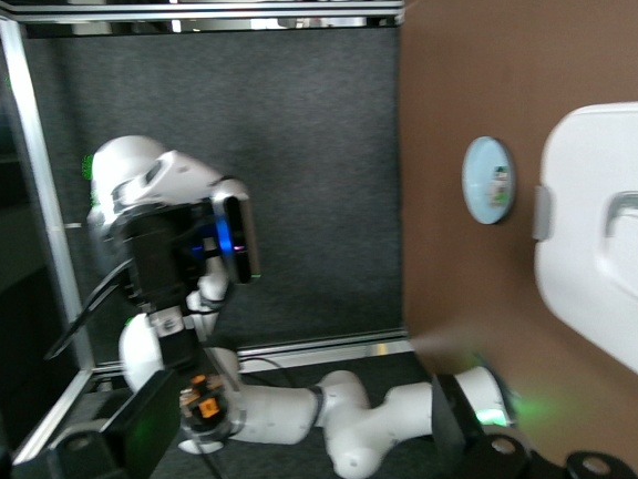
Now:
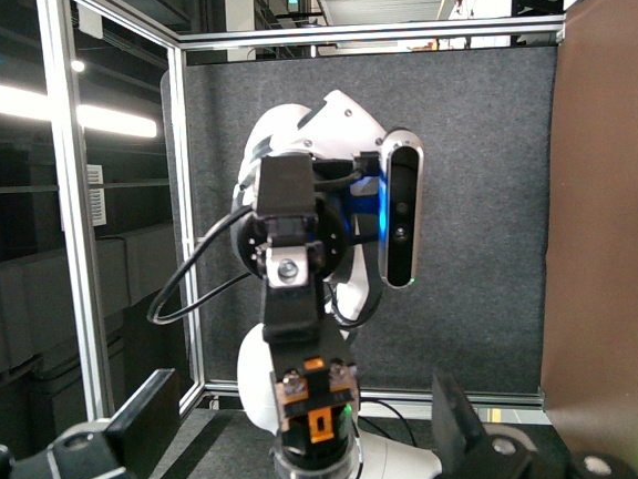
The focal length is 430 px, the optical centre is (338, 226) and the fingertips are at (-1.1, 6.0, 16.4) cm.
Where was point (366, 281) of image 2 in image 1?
[224, 272]
